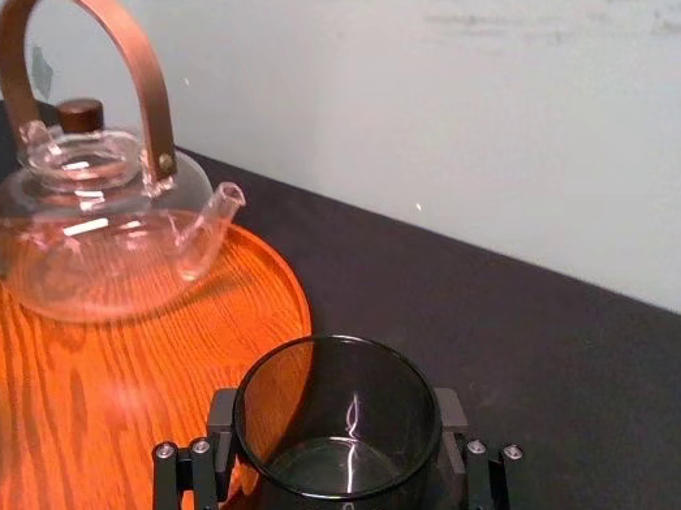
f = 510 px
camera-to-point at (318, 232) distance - 43 centimetres
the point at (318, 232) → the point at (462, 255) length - 12 centimetres
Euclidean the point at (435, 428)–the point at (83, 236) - 22 centimetres
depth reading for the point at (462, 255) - 40 centimetres
